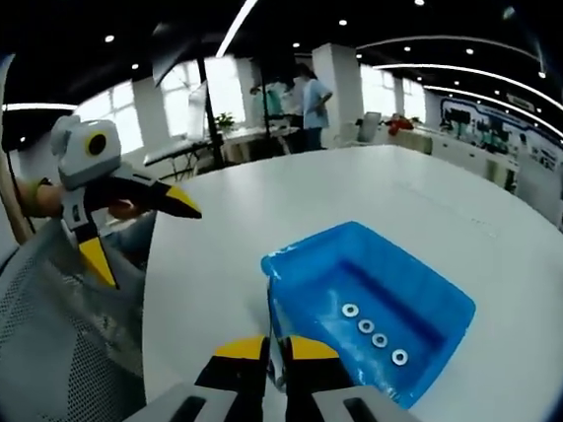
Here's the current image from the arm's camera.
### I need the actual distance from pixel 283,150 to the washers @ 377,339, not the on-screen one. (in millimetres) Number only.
2245

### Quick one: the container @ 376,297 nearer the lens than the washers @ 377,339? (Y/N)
N

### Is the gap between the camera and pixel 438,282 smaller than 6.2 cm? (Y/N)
N

